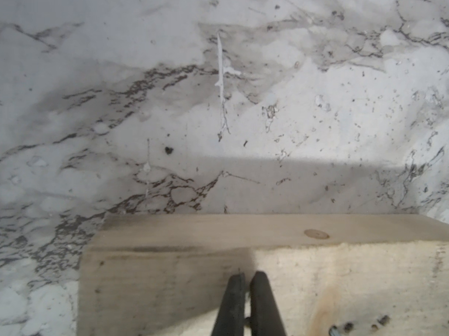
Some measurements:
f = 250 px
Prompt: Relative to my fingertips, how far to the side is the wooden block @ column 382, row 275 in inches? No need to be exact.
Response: Right 2 in

